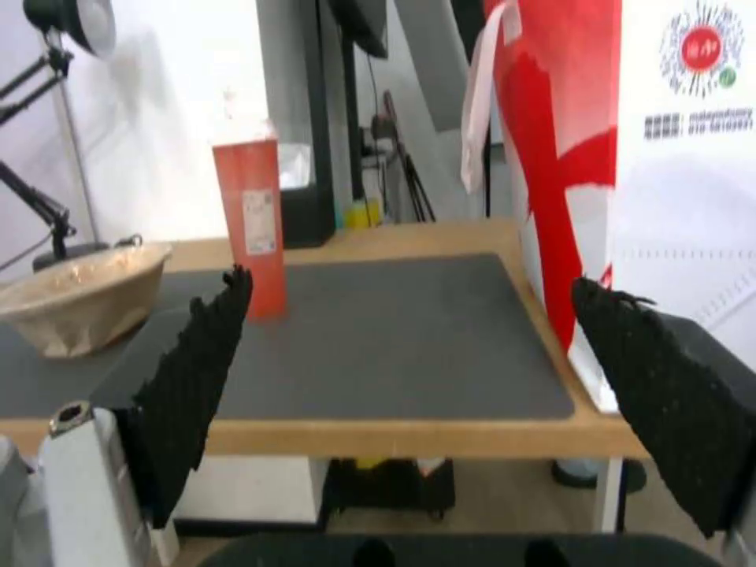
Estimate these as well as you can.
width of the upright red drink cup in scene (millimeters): 63
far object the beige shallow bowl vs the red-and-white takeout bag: beige shallow bowl
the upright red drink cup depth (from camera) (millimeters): 471
